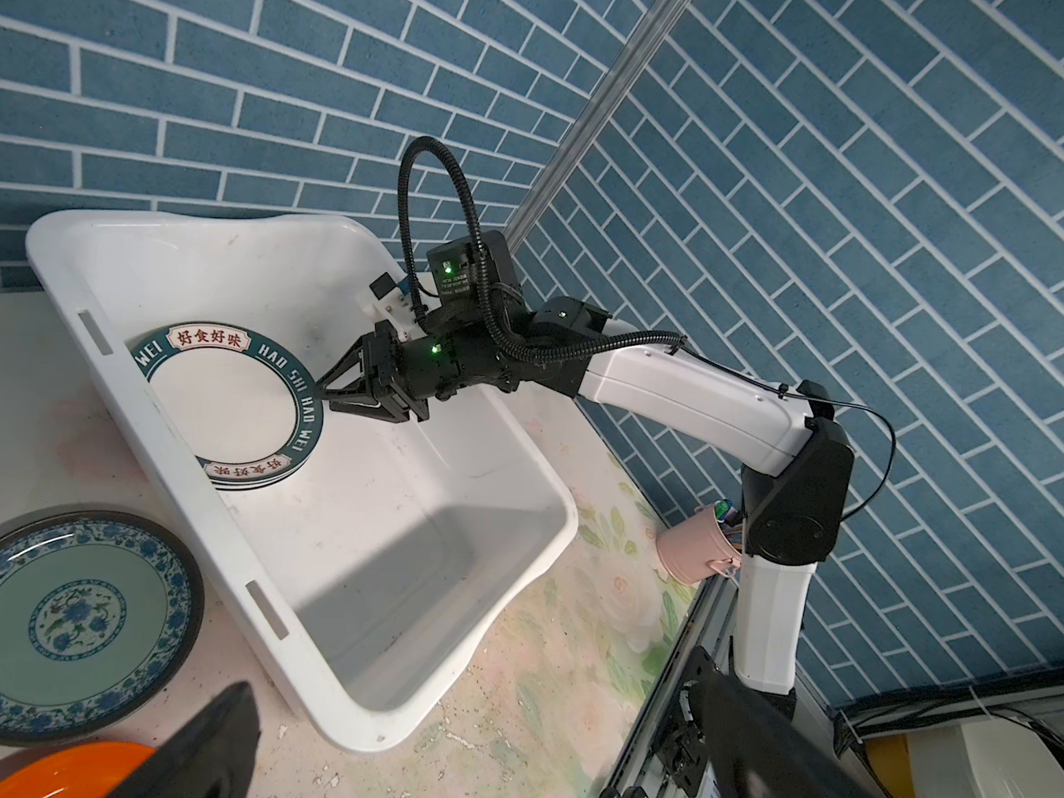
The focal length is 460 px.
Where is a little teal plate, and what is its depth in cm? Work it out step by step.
Position in the image: (59, 632)
Edges: (13, 532), (108, 723)
Span in the image = √((108 - 13)² + (723 - 532)²) = 213 px
True span ≈ 14.6 cm
Distance from the camera = focal length × true span / span in the image = 460 × 14.6 / 213 = 31.5 cm
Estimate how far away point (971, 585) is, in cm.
65.4
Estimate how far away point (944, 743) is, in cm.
67.7
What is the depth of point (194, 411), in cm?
44.4
